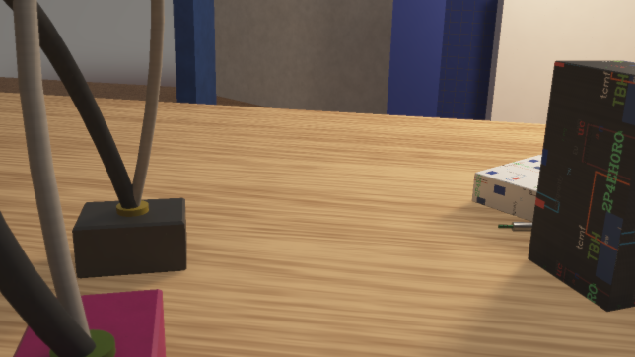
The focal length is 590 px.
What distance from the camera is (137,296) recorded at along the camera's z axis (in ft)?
1.001

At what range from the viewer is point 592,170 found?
41.8cm

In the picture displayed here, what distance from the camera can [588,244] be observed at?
42.8 cm

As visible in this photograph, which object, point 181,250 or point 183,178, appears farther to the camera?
point 183,178

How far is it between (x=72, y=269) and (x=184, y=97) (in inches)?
80.50

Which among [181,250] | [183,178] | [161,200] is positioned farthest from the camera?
[183,178]

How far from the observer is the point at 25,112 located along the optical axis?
244 mm

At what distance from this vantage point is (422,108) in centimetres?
222.4

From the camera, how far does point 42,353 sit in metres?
0.258

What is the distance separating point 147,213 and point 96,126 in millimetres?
85

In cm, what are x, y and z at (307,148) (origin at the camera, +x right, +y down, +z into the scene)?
(-1.4, -4.2, 82.7)

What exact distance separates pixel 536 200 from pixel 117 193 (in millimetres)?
331

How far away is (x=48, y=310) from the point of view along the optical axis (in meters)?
0.224

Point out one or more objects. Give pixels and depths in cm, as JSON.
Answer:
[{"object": "box", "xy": [621, 178], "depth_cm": 39.3}]

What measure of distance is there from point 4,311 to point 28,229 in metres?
0.146

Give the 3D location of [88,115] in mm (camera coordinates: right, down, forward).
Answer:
(-154, -42, 405)

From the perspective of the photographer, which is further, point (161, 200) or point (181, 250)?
point (161, 200)

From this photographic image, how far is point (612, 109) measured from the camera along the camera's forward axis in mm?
395
